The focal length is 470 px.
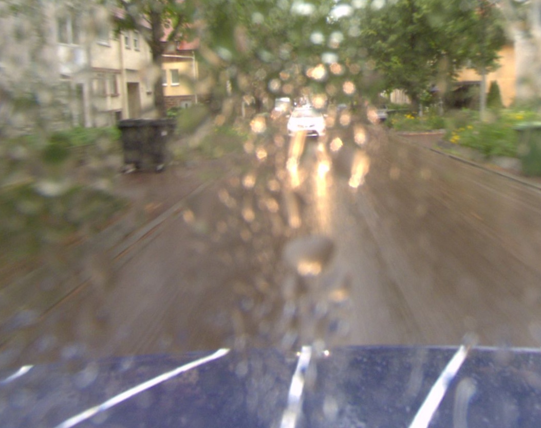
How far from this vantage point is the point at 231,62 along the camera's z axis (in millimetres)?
21497

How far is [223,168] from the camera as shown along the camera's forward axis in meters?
12.8

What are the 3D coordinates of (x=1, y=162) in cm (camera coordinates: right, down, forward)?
(-684, -143, 1253)

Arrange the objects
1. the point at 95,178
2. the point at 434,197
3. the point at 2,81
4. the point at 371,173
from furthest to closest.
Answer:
the point at 2,81 > the point at 95,178 > the point at 371,173 > the point at 434,197

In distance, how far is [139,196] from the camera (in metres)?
9.40

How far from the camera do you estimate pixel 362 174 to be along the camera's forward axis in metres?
10.9

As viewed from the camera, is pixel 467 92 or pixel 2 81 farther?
pixel 467 92

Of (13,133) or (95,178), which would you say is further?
(13,133)

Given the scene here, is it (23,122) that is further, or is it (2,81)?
(2,81)

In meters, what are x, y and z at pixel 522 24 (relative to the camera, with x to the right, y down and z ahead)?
(7.81, -5.78, 13.04)

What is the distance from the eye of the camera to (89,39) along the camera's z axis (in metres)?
20.2

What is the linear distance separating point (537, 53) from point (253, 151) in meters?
17.7

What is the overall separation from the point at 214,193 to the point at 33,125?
7980mm

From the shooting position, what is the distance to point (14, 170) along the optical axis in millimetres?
12576

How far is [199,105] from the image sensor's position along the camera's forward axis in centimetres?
3174

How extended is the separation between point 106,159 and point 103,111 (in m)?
8.88

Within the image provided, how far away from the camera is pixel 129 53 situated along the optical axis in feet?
85.9

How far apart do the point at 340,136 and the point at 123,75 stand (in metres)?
12.3

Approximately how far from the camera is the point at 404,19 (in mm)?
20977

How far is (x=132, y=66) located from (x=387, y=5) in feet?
48.8

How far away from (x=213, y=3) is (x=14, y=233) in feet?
33.4

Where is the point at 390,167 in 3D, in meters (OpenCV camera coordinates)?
(3.15, -1.23, 12.04)

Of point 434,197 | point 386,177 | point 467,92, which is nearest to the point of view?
point 434,197
